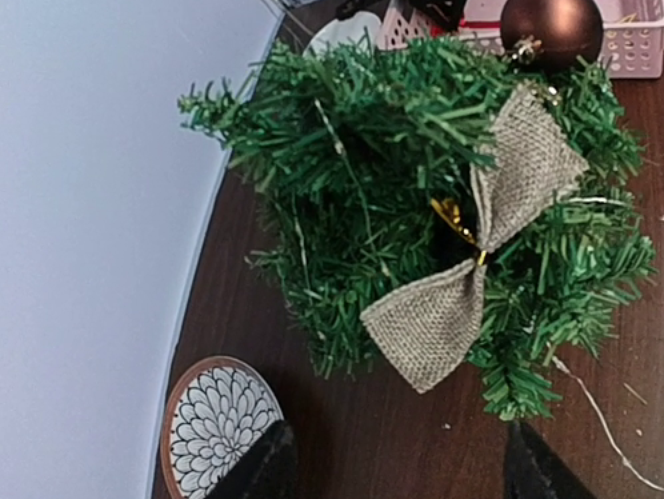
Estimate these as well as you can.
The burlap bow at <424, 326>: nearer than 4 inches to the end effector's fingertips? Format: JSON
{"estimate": true}

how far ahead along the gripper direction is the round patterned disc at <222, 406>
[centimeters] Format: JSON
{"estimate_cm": 25.5}

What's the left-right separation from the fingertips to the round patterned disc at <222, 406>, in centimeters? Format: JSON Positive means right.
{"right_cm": -20.1}

